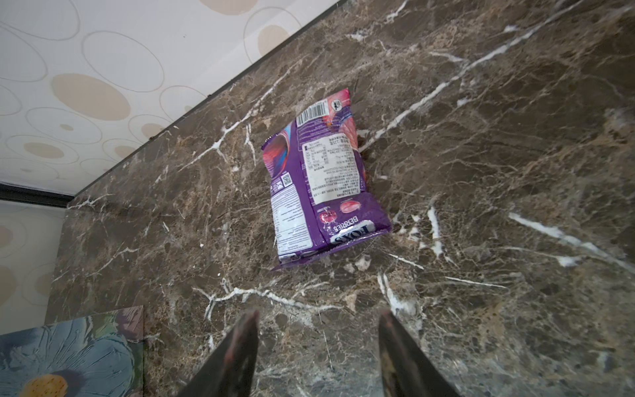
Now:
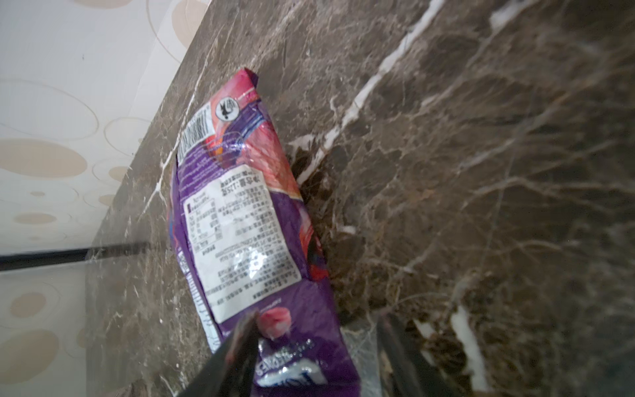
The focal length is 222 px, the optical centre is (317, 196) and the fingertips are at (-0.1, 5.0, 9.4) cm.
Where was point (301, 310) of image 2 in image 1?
[364, 201]
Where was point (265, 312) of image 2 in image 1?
[345, 201]
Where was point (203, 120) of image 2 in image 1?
[322, 107]
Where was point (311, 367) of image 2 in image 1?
[369, 222]
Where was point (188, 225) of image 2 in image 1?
[304, 156]
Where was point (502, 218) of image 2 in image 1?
[451, 173]
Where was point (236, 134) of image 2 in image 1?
[339, 118]
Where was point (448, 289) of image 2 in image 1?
[428, 200]
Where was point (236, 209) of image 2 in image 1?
[337, 152]
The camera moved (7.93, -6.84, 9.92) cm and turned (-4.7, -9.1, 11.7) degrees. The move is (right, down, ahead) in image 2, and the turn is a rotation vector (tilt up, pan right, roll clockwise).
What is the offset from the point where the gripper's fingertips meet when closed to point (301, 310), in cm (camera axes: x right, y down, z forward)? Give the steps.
In image 1: (364, 201)
Lens distortion: small
Corrected for the turn = (364, 201) rotated by (4.7, 9.1, -11.7) degrees = (401, 169)
Parallax in y = 169 − 310 = -141 px
Pixels from centre = 169 − 196 = -27 px
Depth = (focal length × move down − pixels from centre × move ahead) / parallax = (222 × (-6.84) − (-27) × 9.92) / (-141) = (-1518.48 − (-267.84)) / (-141) = -1250.64 / (-141) = 8.9 cm
Right of the camera ≈ -0.6 cm
Down from the camera ≈ 4.3 cm
From the fingertips = (right, down, depth) − fingertips = (-0.6, 4.3, 8.9) − (-0.1, 5.0, 9.4) = (-0.5, -0.7, -0.5) cm
Between the fingers? yes
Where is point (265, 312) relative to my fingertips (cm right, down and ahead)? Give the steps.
In image 1: (345, 201)
Lens distortion: small
Corrected for the turn = (345, 201) rotated by (4.7, 9.1, -11.7) degrees = (380, 173)
Parallax in y = 173 − 312 = -139 px
Pixels from centre = 173 − 196 = -23 px
Depth = (focal length × move down − pixels from centre × move ahead) / parallax = (222 × (-6.84) − (-23) × 9.92) / (-139) = (-1518.48 − (-228.16)) / (-139) = -1290.32 / (-139) = 9.3 cm
Right of the camera ≈ -2.1 cm
Down from the camera ≈ 4.5 cm
From the fingertips = (right, down, depth) − fingertips = (-2.1, 4.5, 9.3) − (-0.1, 5.0, 9.4) = (-2.0, -0.5, -0.1) cm
Between the fingers? maybe
